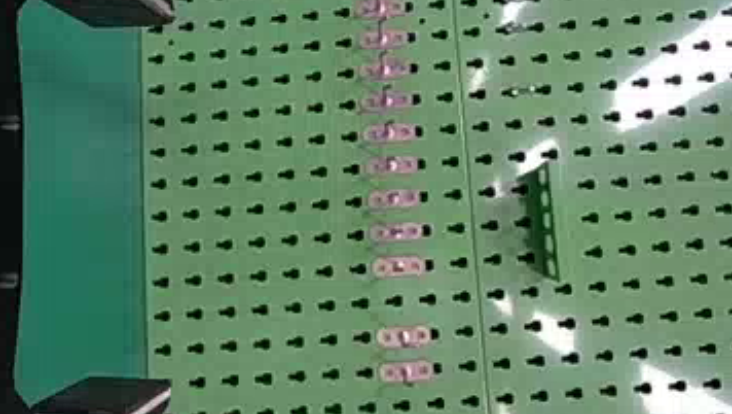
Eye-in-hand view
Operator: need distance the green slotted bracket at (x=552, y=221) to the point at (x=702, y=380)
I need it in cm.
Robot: Roughly 32.9 centimetres.
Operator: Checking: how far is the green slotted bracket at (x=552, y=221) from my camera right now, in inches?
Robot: Roughly 22.8 inches.
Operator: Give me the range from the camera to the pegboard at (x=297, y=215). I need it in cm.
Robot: Roughly 67.8 centimetres.
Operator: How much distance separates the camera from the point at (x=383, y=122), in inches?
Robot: Roughly 26.7 inches.
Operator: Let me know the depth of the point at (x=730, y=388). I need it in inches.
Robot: Roughly 23.6 inches.
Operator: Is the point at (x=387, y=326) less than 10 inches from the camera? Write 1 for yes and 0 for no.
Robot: 0
